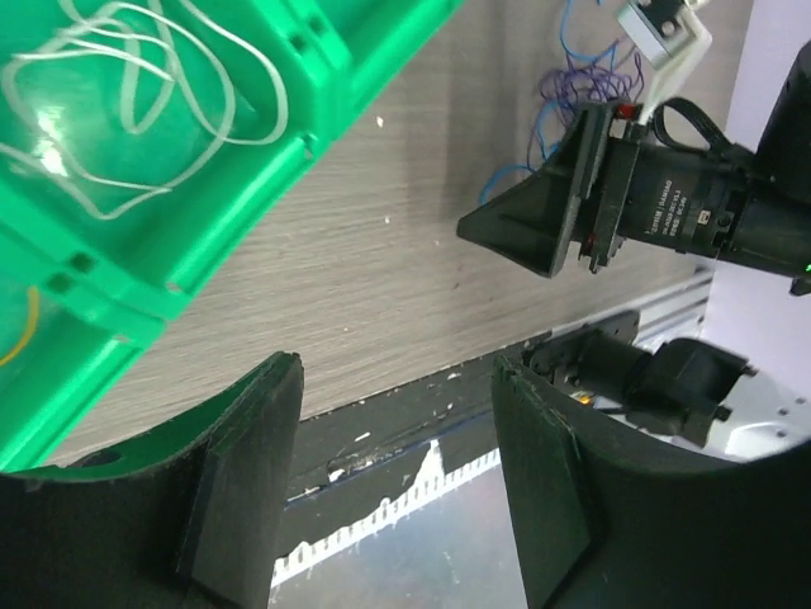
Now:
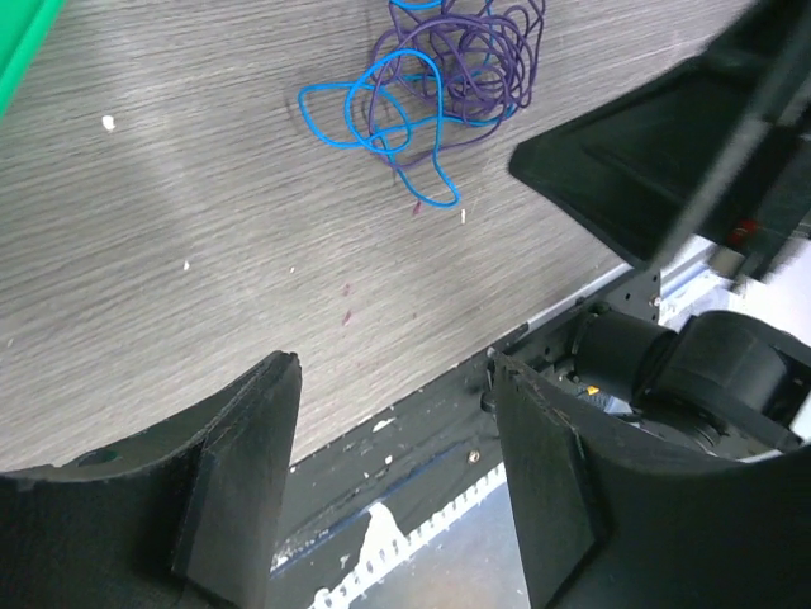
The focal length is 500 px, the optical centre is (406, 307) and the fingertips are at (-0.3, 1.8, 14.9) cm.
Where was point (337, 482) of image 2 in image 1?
[417, 412]
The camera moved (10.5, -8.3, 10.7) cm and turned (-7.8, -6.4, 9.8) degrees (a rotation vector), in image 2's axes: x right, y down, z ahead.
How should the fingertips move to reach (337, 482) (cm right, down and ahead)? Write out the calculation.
Match in image 1: (417, 412)
Lens distortion: small
Without the rotation = (417, 412) rotated by (7.8, 6.4, -9.8) degrees = (484, 335)
Disparity in x = 484 - 337 = 147 px
Pixels from centre = 484 - 406 = 78 px
Depth = (focal length * move right - pixels from centre * move ahead) / disparity = (500 * 10.5 - 78 * 10.7) / 147 = (5250 - 834.6) / 147 = 4415.4 / 147 = 30.0 cm
Right of the camera = (x - centre x) * depth / focal length = (337 - 406) * 30.0 / 500 = -4.1 cm
Down from the camera = (y - centre y) * depth / focal length = (482 - 307) * 30.0 / 500 = 10.5 cm
From the fingertips = (right, down, depth) - fingertips = (-4.1, 10.5, 30.0) - (-0.3, 1.8, 14.9) = (-3.8, 8.7, 15.1) cm
Would closing now pinch that exact spot? no
